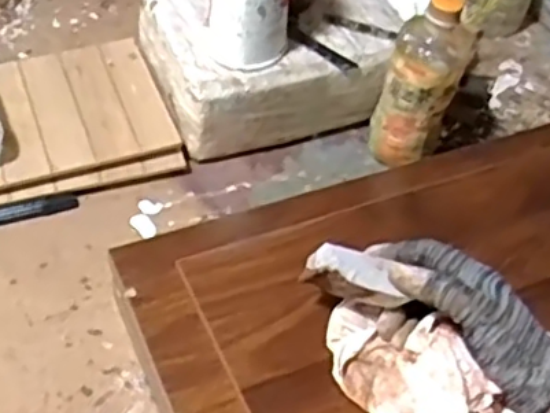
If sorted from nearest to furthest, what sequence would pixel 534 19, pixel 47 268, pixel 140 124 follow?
pixel 47 268 → pixel 140 124 → pixel 534 19

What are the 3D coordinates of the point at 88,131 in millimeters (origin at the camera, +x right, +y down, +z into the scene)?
(-193, -78, 777)

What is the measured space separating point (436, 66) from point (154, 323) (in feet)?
1.15

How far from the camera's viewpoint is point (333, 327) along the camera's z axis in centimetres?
58.1

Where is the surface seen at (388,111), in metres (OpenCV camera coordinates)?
(0.114, -0.096, 0.781)

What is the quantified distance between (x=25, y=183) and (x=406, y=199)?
36.1 cm

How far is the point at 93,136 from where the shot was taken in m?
0.77

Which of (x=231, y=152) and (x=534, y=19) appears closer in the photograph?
(x=231, y=152)

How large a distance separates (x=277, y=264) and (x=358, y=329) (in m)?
0.09

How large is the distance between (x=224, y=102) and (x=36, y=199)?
0.21 meters

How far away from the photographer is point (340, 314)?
0.58 meters

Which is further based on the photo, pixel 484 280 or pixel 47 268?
pixel 47 268

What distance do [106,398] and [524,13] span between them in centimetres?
74.3

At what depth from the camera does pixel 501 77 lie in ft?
3.17

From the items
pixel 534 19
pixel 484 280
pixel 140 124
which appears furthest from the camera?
pixel 534 19

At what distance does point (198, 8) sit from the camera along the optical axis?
81.6 cm

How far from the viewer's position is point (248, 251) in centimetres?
64.2

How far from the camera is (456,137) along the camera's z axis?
2.943 feet

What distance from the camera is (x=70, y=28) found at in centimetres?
94.6

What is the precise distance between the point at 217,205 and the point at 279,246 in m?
0.15

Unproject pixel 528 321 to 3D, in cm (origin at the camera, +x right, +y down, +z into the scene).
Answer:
(16.4, 7.4, 51.4)

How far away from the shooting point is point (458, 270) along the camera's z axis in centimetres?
54.9

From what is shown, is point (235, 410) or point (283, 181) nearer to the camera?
point (235, 410)
